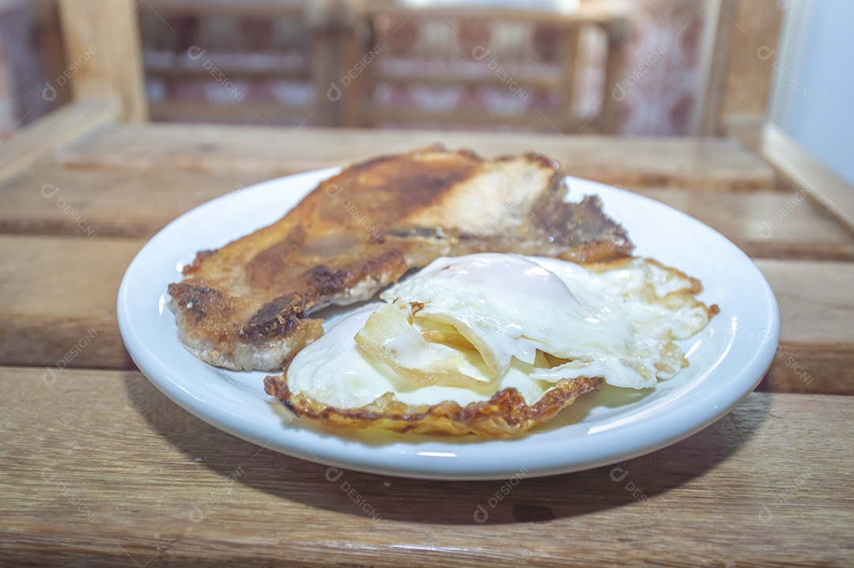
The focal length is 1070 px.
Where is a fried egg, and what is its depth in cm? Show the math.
Location: (495, 342)
Edges: (270, 387), (714, 308)
Size in the image = √((714 - 270)² + (387 - 308)²) = 451 px
Actual size ≈ 17.0 cm
Depth = focal length · actual size / size in the image = 1070 · 17.0 / 451 = 40.3 cm
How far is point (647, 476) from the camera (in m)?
0.402
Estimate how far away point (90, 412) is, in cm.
43.8
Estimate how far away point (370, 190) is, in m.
0.547
